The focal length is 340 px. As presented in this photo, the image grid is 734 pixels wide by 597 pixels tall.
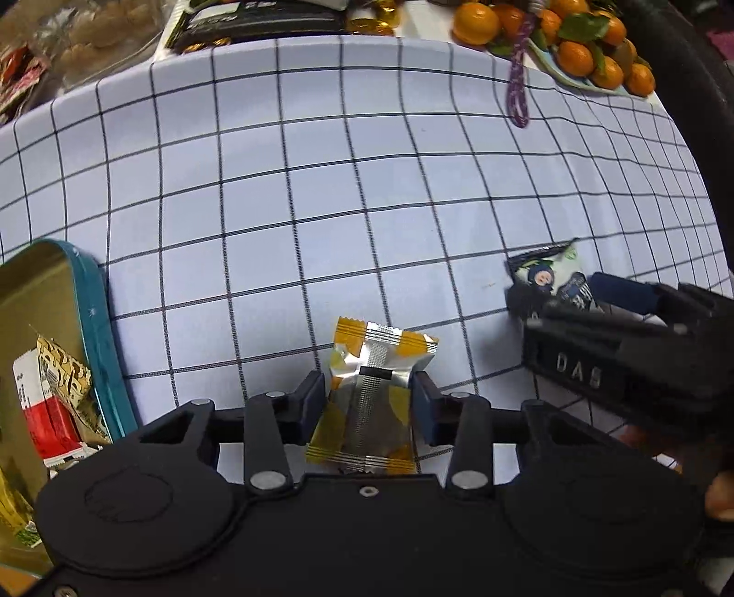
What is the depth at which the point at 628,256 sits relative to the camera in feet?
0.717

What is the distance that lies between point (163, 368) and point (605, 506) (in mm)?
198

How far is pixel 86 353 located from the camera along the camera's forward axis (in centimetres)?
12.4

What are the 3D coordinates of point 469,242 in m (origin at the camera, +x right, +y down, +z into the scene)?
(0.060, -0.035, 0.199)

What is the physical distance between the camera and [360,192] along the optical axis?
0.195 metres

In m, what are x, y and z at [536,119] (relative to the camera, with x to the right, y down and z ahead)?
(0.135, -0.147, 0.229)

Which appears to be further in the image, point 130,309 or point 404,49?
point 404,49

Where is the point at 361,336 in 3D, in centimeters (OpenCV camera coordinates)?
(-0.4, 1.7, 15.7)

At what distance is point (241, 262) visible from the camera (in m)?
0.179

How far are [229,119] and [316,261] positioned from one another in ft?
0.370

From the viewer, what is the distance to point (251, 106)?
0.606ft

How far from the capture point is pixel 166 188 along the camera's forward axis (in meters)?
0.179

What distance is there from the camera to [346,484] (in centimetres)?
6.0

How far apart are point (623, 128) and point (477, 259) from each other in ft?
0.855

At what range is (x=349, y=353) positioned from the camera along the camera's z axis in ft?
0.504

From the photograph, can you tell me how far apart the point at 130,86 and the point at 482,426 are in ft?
0.839

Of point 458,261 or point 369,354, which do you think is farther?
point 458,261

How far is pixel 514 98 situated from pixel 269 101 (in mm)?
188

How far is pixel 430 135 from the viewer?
0.210 metres

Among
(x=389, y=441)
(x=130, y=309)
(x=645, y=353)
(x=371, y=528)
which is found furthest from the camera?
(x=130, y=309)

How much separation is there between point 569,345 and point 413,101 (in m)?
0.193

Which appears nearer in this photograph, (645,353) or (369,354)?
(645,353)

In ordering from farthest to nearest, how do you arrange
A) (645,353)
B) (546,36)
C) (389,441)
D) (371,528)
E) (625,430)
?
1. (546,36)
2. (625,430)
3. (389,441)
4. (645,353)
5. (371,528)
